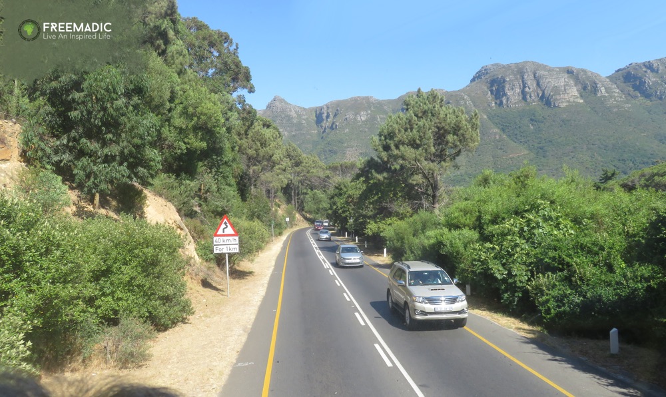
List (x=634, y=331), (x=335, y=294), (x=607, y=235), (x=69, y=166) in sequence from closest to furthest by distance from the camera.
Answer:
(x=634, y=331), (x=607, y=235), (x=69, y=166), (x=335, y=294)

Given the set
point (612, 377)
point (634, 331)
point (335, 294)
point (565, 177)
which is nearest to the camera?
point (612, 377)

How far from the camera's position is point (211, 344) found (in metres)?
10.1

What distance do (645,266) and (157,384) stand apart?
33.2 ft

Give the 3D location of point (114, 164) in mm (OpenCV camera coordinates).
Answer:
(-7232, -1134, 13664)

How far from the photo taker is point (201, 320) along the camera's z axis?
41.3 ft

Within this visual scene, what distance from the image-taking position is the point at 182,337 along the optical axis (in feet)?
35.1

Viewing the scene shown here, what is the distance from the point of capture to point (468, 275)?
16.2 m

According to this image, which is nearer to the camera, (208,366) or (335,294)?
(208,366)

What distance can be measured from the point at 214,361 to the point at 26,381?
4111mm

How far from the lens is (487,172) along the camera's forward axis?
26141mm

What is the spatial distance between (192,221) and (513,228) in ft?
55.2

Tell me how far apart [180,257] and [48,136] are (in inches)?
242

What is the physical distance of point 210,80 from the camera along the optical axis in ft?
137

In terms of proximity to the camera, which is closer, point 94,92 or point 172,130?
point 94,92

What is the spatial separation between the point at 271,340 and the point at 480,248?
8.52m

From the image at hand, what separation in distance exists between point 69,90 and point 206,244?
8.85 m

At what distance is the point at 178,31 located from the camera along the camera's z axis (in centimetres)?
3453

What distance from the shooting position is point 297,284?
20.1 metres

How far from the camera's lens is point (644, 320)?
345 inches

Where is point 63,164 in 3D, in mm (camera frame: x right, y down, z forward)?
(-8691, -1085, 13336)

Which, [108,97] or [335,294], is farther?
[335,294]

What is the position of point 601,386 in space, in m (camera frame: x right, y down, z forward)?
(4.65, 3.26, 7.16)
